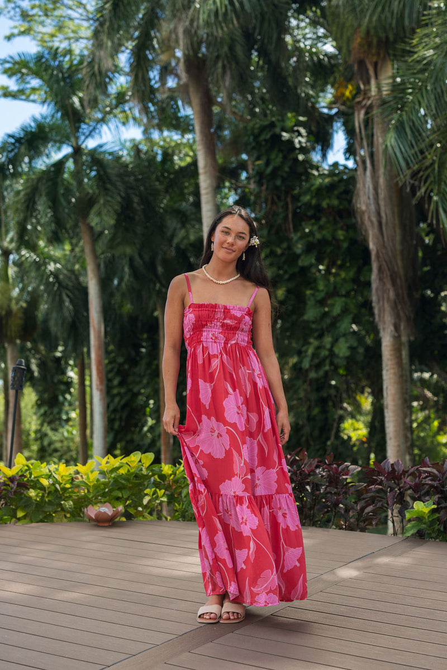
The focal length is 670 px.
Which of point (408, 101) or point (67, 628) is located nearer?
point (67, 628)

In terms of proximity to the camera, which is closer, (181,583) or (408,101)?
(181,583)

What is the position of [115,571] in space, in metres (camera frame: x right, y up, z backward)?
(-0.53, -1.17, -3.30)

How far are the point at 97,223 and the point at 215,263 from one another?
9.12 m

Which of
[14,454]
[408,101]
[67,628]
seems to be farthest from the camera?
[14,454]

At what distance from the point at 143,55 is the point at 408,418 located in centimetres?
642

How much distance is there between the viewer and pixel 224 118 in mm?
13055

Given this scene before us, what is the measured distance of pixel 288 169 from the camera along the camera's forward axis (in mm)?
10859

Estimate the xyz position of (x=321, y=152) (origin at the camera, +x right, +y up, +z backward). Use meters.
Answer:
(1.83, 3.42, -12.59)

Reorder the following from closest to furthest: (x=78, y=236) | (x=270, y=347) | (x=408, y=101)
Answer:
(x=270, y=347) → (x=408, y=101) → (x=78, y=236)

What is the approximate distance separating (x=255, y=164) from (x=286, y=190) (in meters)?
0.70

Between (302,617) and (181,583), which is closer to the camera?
(302,617)

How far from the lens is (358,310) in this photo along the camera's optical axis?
33.3 feet

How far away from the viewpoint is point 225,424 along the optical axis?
8.75 feet

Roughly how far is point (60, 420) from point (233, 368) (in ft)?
54.4

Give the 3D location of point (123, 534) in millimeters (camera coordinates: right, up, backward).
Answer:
(-627, -1253, -4215)

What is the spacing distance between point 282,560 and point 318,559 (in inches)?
37.5

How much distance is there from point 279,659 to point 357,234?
28.3 ft

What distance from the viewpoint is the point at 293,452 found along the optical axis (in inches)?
191

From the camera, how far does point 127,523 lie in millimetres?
4590

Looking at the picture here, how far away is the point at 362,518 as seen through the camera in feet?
14.9

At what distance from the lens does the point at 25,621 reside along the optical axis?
2553 millimetres

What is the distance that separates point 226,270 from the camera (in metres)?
2.90
